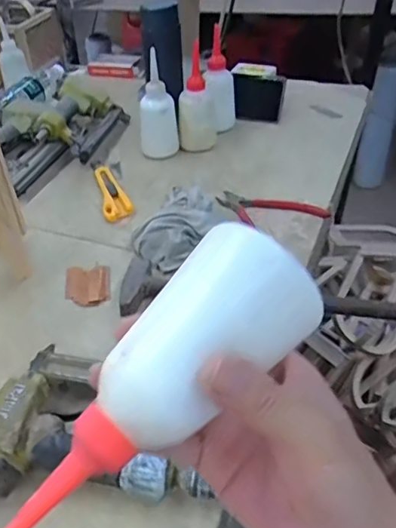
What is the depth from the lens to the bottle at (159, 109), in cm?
84.5
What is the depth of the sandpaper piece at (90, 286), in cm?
66.0
